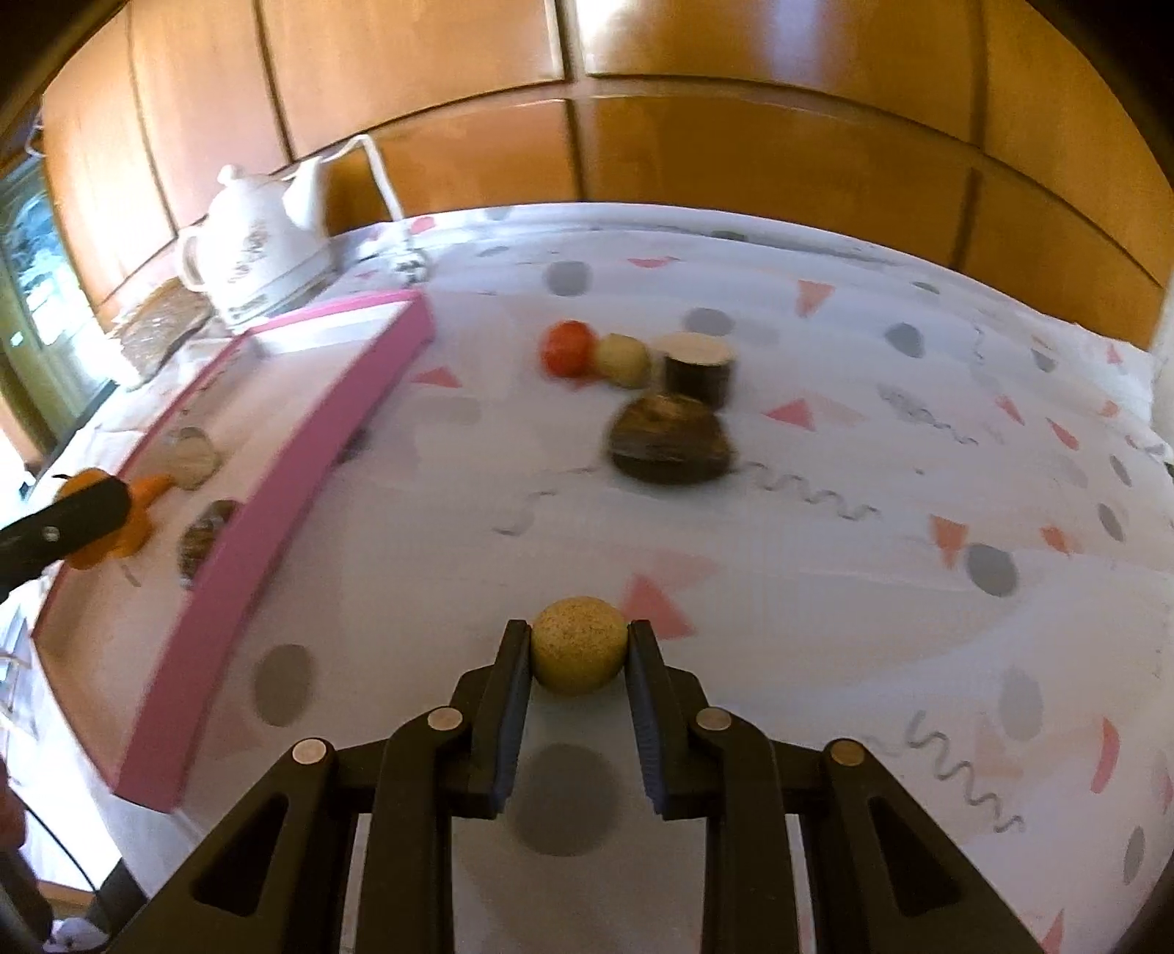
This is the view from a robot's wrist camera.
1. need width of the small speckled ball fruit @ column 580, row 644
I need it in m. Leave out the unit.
0.024
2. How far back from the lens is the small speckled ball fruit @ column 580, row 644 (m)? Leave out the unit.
0.105
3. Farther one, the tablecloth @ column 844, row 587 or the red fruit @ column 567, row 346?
red fruit
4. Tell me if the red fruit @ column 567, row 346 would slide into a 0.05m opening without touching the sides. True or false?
true
